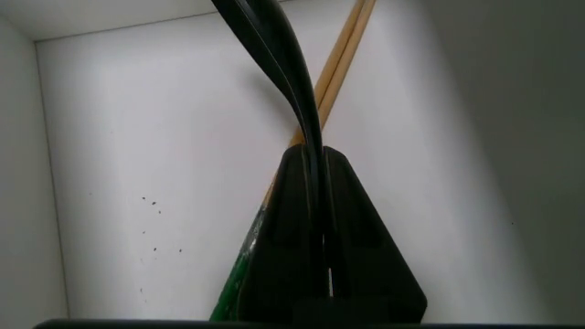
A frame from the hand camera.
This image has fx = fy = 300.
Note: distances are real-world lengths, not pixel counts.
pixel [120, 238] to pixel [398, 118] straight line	178 millimeters
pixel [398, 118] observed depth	189 millimeters
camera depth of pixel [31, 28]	175 millimeters
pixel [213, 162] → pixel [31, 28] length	135 millimeters
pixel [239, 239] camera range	163 millimeters
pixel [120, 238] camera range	162 millimeters
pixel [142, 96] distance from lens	177 millimeters
